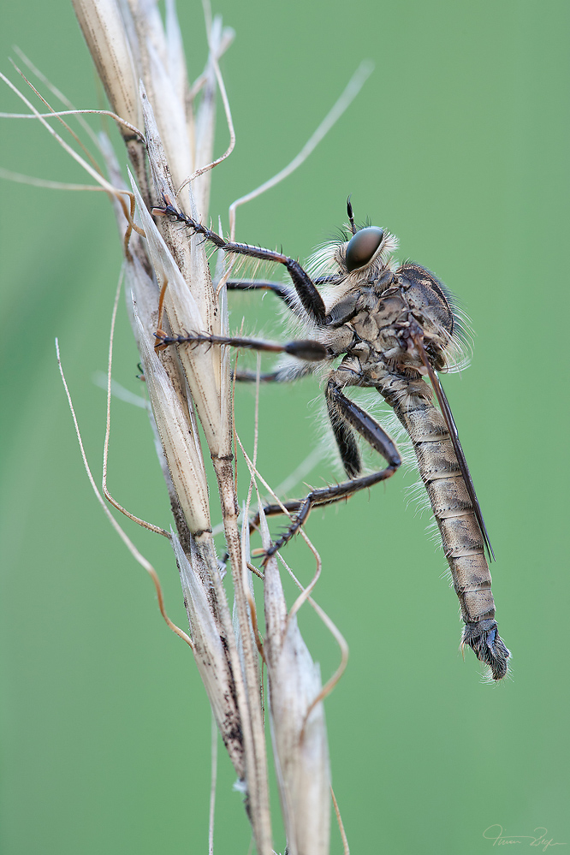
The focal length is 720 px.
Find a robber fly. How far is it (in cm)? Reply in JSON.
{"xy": [400, 369], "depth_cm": 2.8}
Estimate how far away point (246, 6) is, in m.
0.031
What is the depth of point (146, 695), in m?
0.022
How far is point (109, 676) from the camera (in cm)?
2.2
